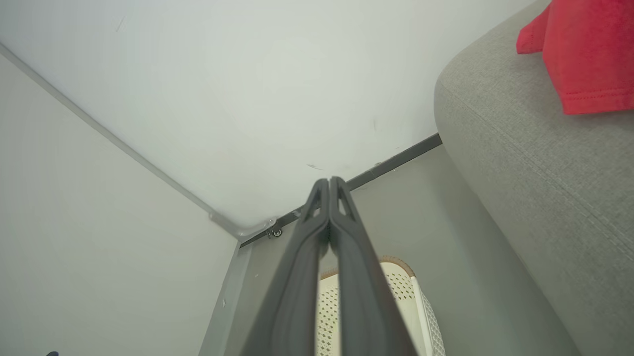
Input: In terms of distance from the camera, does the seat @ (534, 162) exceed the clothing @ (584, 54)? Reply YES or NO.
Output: YES
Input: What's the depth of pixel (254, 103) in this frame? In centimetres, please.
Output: 77.3 cm
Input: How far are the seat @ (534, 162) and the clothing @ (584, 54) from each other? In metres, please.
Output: 0.096 m
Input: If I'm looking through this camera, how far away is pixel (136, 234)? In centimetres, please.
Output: 77.9 cm
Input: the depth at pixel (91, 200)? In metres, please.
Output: 0.721 m
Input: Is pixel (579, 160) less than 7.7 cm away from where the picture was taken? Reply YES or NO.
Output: NO
